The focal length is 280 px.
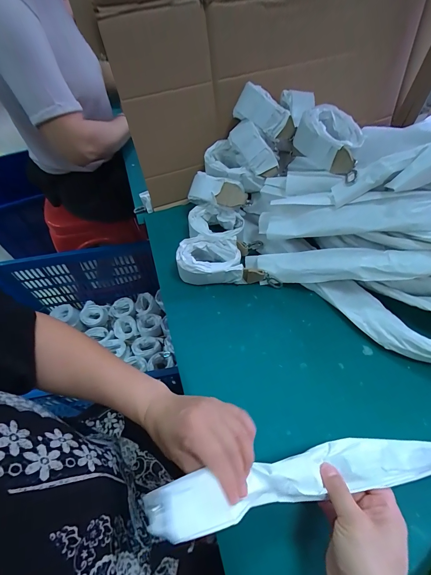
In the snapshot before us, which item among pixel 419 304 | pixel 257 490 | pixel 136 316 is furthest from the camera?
pixel 136 316

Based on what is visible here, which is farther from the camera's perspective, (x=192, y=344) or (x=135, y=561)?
(x=192, y=344)

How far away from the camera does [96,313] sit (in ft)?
3.814

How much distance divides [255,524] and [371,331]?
290 millimetres

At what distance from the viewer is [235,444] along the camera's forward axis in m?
0.265

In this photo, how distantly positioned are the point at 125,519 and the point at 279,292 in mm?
357

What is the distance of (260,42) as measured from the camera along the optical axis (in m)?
0.501

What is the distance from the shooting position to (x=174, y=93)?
0.484m

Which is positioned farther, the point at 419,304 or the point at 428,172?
the point at 419,304

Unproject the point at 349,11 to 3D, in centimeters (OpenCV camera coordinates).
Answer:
(24.8, -51.2, 52.1)

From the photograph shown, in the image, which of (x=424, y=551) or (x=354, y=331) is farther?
(x=354, y=331)

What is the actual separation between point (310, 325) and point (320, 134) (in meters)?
0.290

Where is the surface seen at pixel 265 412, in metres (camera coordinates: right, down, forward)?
(0.068, 0.169, 0.382)

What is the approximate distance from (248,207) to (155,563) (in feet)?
1.744

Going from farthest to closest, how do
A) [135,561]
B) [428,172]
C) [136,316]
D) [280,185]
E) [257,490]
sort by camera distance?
[136,316]
[280,185]
[428,172]
[257,490]
[135,561]

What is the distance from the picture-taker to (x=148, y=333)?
1.119m

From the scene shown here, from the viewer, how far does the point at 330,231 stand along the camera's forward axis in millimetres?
413

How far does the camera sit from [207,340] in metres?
0.448

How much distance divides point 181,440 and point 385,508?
0.645 ft

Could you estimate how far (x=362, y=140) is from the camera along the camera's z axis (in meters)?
0.423

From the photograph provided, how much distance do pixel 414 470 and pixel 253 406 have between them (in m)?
0.183

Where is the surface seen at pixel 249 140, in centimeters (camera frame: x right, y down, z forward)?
(5.9, -25.8, 49.5)

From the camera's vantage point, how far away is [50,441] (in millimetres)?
220
